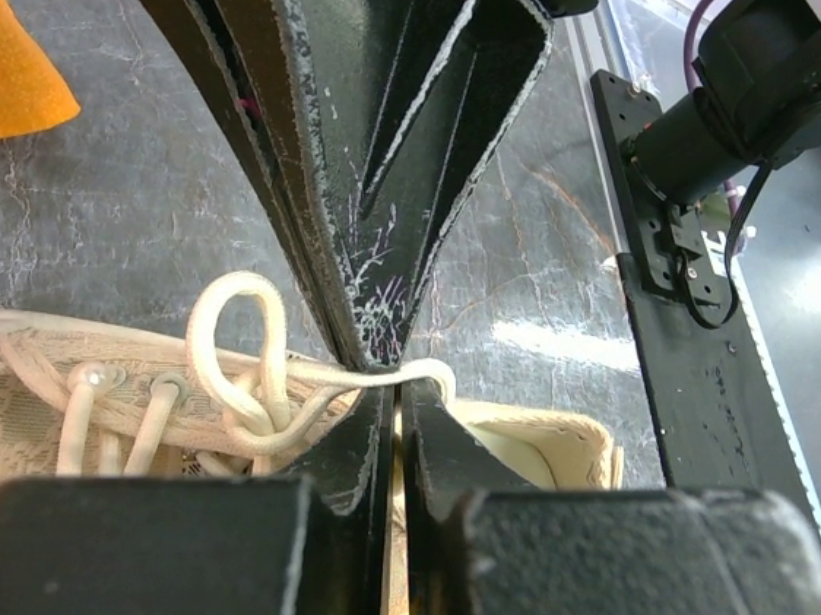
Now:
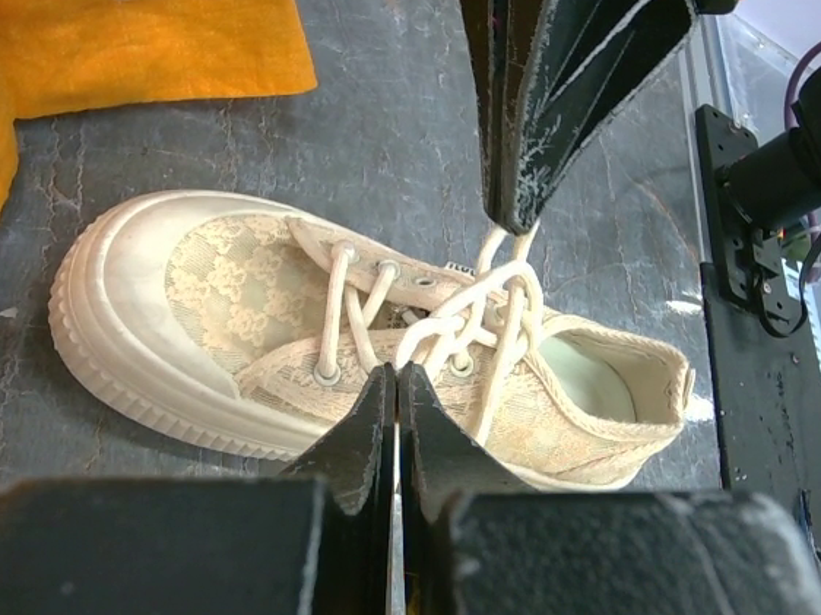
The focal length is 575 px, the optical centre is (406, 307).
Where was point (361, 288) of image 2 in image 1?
[122, 431]
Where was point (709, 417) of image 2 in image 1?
[648, 440]
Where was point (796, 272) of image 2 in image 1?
[720, 245]
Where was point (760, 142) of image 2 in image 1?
[663, 107]
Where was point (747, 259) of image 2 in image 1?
[666, 242]
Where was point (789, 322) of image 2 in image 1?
[720, 306]
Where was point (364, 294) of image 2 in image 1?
[128, 439]
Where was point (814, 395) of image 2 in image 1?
[756, 383]
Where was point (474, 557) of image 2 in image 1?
on the gripper
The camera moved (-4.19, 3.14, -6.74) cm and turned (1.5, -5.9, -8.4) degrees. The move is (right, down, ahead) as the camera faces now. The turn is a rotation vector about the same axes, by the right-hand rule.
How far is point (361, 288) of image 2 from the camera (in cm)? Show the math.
In image 1: (122, 431)
Lens distortion: small
Corrected for the turn = (122, 431) rotated by (-1.5, 5.9, 8.4) degrees = (176, 404)
Parallax in x = 176 - 361 = -185 px
Pixels from centre = 176 - 406 = -230 px
Depth = (focal length · move right - pixels from centre · move ahead) / parallax = (575 · (-4.19) - (-230) · (-6.74)) / (-185) = (-2409.25 - 1550.2) / (-185) = -3959.45 / (-185) = 21.4 cm
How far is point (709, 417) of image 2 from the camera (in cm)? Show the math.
In image 1: (648, 440)
Lens distortion: small
Corrected for the turn = (648, 440) rotated by (-1.5, 5.9, 8.4) degrees = (698, 503)
Parallax in y = 503 - 417 = 86 px
Pixels from centre = 503 - 307 = 196 px
Depth = (focal length · move down - pixels from centre · move ahead) / parallax = (575 · 3.14 - 196 · (-6.74)) / 86 = (1805.5 - (-1321.04)) / 86 = 3126.54 / 86 = 36.4 cm
